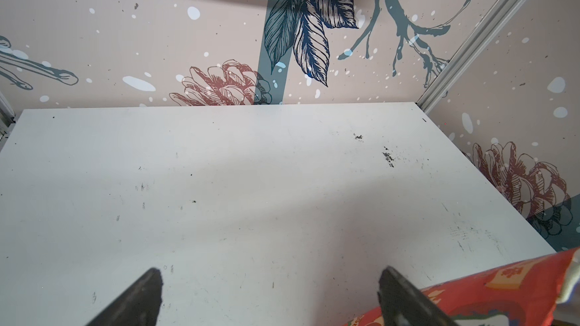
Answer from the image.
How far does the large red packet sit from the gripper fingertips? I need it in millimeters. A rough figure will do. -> 191
